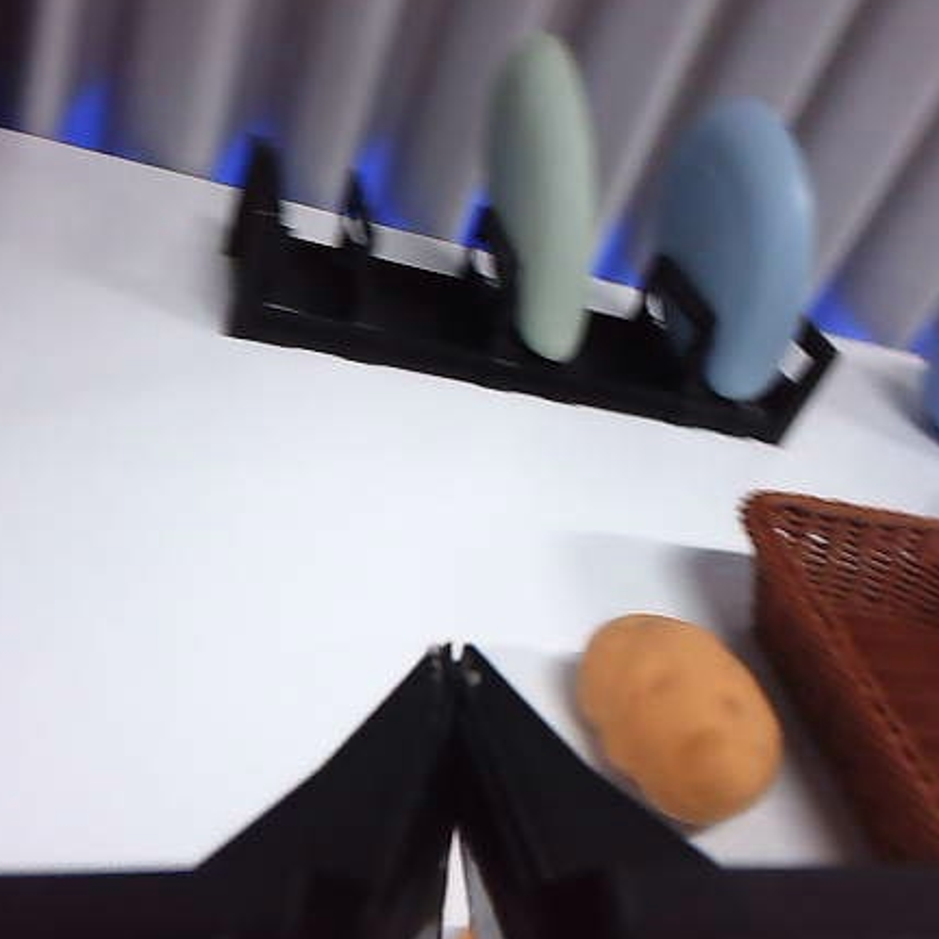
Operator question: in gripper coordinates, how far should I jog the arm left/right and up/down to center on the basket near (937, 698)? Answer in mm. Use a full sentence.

Aligning the claw with the basket near (937, 698) in the end effector's frame takes 243 millimetres right and 206 millimetres down.

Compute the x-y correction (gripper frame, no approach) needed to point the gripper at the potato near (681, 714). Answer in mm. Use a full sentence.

To center the potato near (681, 714) on the tool axis, the gripper moves 85 millimetres right and 138 millimetres down.

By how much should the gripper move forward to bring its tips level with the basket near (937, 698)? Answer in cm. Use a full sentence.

Ignoring sideways offset, the basket near (937, 698) is ahead of the fingertips along the gripper's axis by 31.3 centimetres.

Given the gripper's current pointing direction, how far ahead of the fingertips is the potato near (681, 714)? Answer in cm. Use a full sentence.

To be level with the potato near (681, 714), the gripper must still advance 19.8 centimetres.

